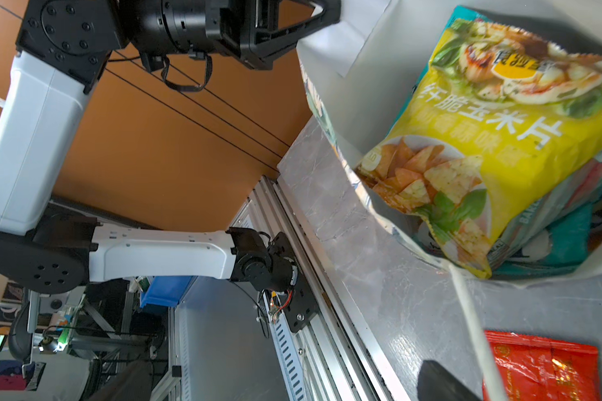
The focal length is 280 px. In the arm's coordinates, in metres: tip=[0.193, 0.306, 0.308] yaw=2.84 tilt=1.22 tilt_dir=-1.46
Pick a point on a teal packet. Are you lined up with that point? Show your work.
Teal packet: at (561, 235)
Where the gripper would land if it went straight down: (506, 392)
Offset right in the image ≈ 0.089 m
Offset up in the image ≈ 0.086 m
Image right, in the arm's axes = (cos(yaw), sin(yaw)) = (cos(2.84), sin(2.84)) = (-0.955, 0.297)
Image up, in the arm's axes = (-sin(yaw), cos(yaw)) = (-0.297, -0.955)
Move = offset right * image right + offset up * image up = 0.089 * (-0.955, 0.297) + 0.086 * (-0.297, -0.955) = (-0.111, -0.056) m
New position = tip + move = (0.193, 0.306) + (-0.111, -0.056) = (0.082, 0.250) m
Length of the move = sqrt((-0.111)^2 + (-0.056)^2) = 0.124 m
Lined up (within 0.02 m)? 0.124 >= 0.02, so no
